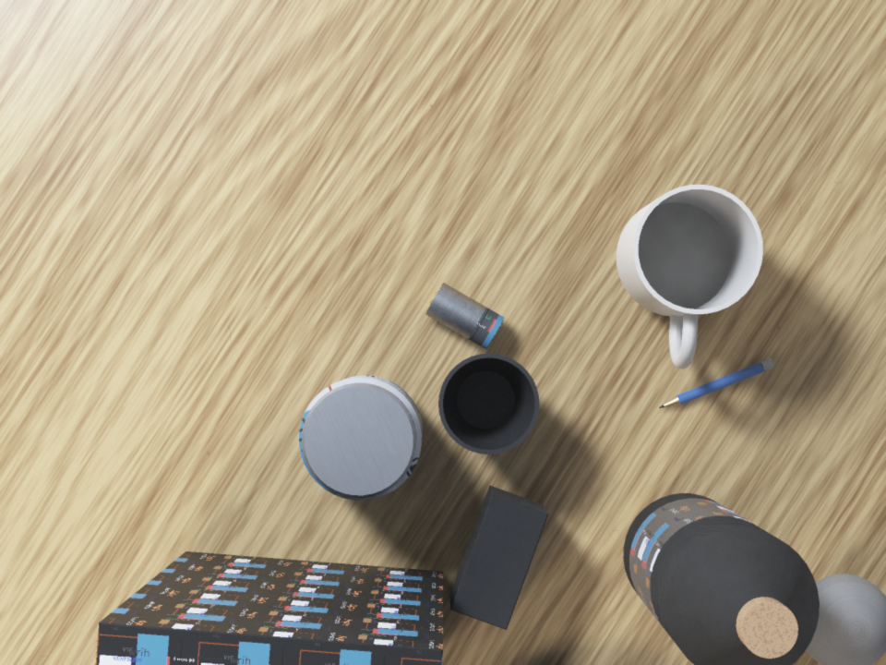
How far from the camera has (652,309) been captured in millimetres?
1178

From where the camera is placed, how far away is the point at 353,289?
3.921 ft

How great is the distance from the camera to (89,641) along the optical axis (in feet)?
3.917

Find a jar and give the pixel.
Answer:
(361, 438)

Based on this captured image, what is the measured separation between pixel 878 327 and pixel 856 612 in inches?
8.11

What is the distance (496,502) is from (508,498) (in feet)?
0.051

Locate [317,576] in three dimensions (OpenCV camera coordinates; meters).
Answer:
(-0.084, 0.163, 1.119)

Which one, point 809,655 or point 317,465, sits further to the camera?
point 809,655

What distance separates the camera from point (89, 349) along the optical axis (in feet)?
3.920

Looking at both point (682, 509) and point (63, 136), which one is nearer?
point (682, 509)

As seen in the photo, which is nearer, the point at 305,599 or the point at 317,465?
the point at 305,599

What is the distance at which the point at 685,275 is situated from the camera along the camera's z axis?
1191mm

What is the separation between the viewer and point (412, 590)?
1090 millimetres

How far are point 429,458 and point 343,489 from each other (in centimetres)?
11.6

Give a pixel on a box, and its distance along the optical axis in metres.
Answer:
(277, 614), 0.959 metres

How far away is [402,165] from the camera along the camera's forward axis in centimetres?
119.6

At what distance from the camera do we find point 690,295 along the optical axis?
3.908 feet

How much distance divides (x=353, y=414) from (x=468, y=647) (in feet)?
0.699

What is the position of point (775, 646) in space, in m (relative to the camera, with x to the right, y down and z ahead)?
(0.176, 0.166, 0.883)
